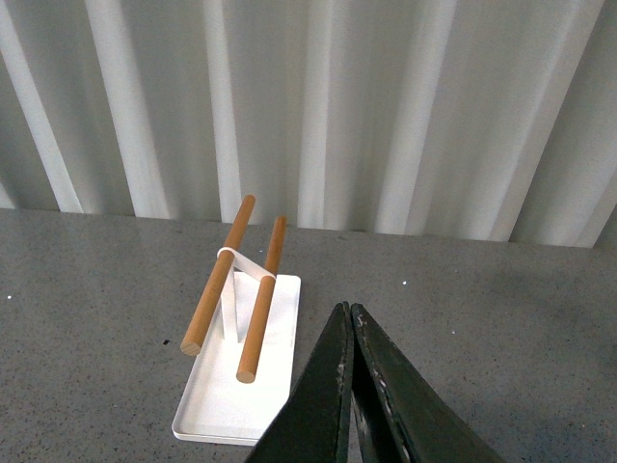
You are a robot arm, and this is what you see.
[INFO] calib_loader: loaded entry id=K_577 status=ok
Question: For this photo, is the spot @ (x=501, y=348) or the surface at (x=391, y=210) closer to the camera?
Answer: the spot @ (x=501, y=348)

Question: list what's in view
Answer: Two brown rods, a white stand with a flat base, a dark grey speckled surface, a pale pleated backdrop and a dark pointed gripper.

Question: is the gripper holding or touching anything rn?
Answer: Nothing, as far as I can see.

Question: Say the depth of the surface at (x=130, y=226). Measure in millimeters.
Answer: 677 millimeters

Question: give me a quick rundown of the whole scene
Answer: A white stand with a flat rectangular base holds two tilted brown rods on a dark grey, speckled surface. A pale grey pleated curtain or panel runs across the back. A dark, pointed gripper comes in from the bottom edge of the frame.

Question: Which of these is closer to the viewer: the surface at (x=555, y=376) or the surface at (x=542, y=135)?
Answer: the surface at (x=555, y=376)

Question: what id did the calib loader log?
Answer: The logged id is K_577.

